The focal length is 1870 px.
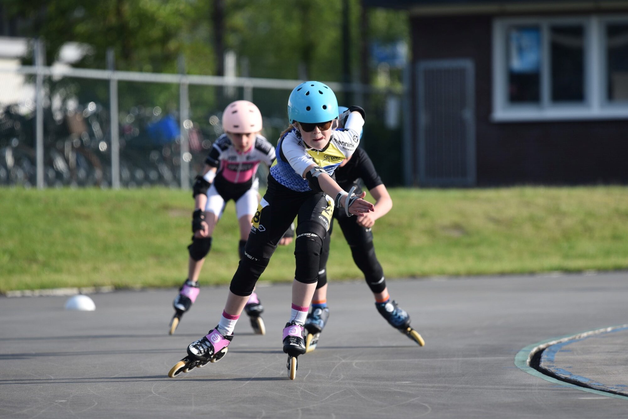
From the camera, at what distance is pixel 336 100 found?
12484mm

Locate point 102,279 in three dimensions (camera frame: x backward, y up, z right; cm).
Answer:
(-2583, -97, -292)

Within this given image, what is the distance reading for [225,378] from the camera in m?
12.4

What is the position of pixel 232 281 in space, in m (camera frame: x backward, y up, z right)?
(-12.68, -0.49, -0.55)

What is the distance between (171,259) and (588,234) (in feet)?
24.6

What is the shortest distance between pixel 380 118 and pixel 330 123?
4205cm

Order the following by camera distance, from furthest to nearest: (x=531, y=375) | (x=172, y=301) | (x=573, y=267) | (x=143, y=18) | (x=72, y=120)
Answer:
(x=143, y=18) → (x=72, y=120) → (x=573, y=267) → (x=172, y=301) → (x=531, y=375)

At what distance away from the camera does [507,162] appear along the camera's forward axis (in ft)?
146

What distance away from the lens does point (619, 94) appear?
43656 mm

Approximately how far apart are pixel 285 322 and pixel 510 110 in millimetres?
27138

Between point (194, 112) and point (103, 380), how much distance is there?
1130 inches

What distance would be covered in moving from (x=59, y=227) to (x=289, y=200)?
1705 cm

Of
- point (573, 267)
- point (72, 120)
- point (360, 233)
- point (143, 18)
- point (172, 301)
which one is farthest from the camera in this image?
point (143, 18)

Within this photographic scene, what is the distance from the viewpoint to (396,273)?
2698 cm

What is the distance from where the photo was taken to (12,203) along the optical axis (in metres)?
30.6

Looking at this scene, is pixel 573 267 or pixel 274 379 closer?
pixel 274 379

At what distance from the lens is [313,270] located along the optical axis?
12.3 metres

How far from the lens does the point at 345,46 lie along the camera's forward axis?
62219 mm

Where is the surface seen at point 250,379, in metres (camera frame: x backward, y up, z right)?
(-12.18, -1.11, -0.41)

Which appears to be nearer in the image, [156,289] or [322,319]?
[322,319]

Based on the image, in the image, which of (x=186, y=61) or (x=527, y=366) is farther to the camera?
(x=186, y=61)

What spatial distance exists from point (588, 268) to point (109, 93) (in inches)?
515

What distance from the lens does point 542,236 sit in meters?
31.5
